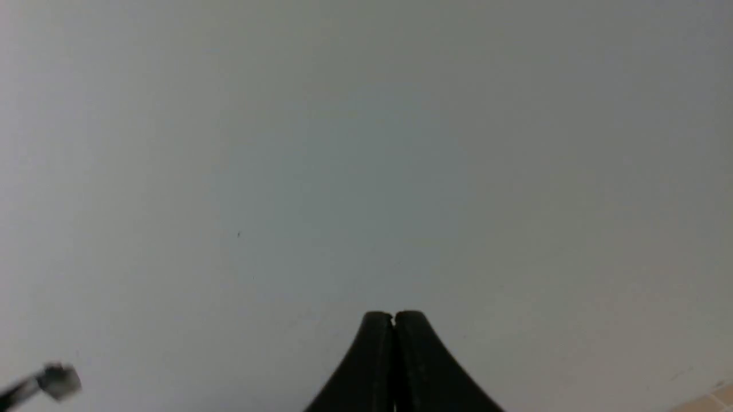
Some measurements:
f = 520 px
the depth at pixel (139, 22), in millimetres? 561 millimetres
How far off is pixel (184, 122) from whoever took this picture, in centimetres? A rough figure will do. 59 centimetres
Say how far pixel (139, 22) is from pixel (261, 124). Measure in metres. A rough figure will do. 0.17 metres
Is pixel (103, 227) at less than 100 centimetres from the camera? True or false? True
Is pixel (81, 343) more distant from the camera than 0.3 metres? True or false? True
